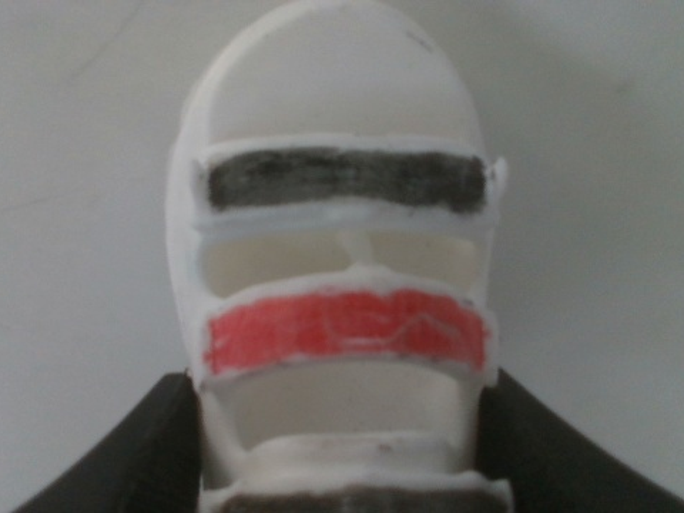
Depth reading at the white shoe at x=339, y=185? Use a full sentence. Answer: From the viewpoint of this photo, the white shoe at x=339, y=185 is 3.5 inches away.
What's the front-to-back distance from the spot at pixel x=423, y=382 to the spot at pixel x=623, y=389, relative to the camera? Use a full sentence. Answer: In this image, the spot at pixel x=623, y=389 is behind the spot at pixel x=423, y=382 by roughly 2.6 inches.
Camera-to-spot at pixel x=267, y=460 range? Use a full sentence. Answer: The spot at pixel x=267, y=460 appears at a camera distance of 3.4 inches.
Find the real distance, not the image one, between the spot at pixel x=623, y=389 and the white shoe at x=339, y=185. Use a full sentence. Answer: The real-world distance between the spot at pixel x=623, y=389 and the white shoe at x=339, y=185 is approximately 4.1 inches.
